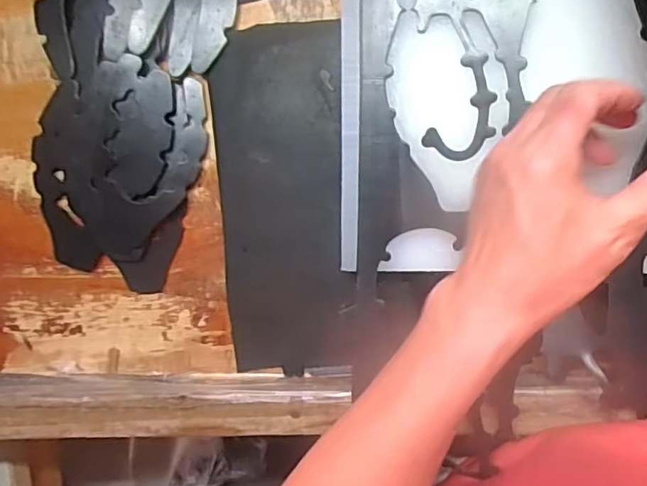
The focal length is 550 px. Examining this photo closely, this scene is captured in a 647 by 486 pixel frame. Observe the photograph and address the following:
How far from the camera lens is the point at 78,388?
0.433m

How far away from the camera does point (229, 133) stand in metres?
0.390

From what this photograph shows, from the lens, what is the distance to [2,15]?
42.3cm

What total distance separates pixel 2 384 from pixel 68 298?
82mm

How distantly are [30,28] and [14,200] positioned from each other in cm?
12.1

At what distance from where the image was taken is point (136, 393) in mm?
410

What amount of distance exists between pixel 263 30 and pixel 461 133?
15.6cm

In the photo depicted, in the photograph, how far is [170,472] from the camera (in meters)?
1.209

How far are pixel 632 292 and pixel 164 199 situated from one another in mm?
316

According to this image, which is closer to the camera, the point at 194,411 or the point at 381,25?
the point at 381,25

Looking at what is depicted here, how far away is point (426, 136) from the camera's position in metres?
0.338

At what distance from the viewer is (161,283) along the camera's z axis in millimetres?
419

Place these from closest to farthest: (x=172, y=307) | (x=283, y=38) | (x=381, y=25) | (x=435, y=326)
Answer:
(x=435, y=326)
(x=381, y=25)
(x=283, y=38)
(x=172, y=307)

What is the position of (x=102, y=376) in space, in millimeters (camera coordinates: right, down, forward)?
(-157, 97, 440)

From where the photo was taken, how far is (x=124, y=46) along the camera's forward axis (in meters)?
0.390

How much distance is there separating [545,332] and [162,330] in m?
0.270

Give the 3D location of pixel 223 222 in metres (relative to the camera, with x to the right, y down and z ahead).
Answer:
(-0.067, -0.015, 0.403)

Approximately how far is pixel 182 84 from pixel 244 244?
0.389 ft

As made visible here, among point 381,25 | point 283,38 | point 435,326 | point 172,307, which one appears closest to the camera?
point 435,326

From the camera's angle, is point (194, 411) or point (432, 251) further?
point (194, 411)

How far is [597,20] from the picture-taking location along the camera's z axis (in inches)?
12.03

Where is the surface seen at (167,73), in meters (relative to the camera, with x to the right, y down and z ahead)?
(-0.102, -0.116, 0.391)

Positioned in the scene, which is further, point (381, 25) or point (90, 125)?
point (90, 125)
